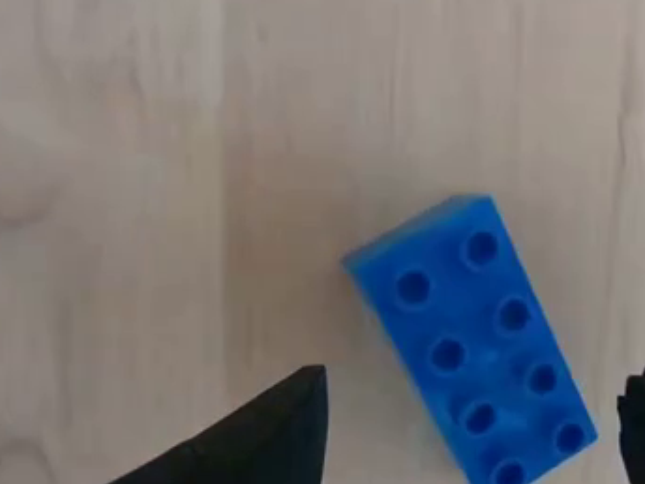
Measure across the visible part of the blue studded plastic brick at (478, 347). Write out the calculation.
Actual size: about 3.0 cm
Endpoints: (415, 384), (542, 311)
Size in the image = sqrt((542 - 415)^2 + (384 - 311)^2) = 146 px
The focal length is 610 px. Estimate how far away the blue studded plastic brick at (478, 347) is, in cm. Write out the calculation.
Depth = focal length * actual size / size in the image = 610 * 3.0 / 146 = 12.5 cm
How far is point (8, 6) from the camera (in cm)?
11.1
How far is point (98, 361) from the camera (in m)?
0.125
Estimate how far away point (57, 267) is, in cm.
12.0
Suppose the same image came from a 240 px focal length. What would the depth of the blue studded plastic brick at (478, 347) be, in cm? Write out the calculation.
Depth = focal length * actual size / size in the image = 240 * 3.0 / 146 = 4.9 cm
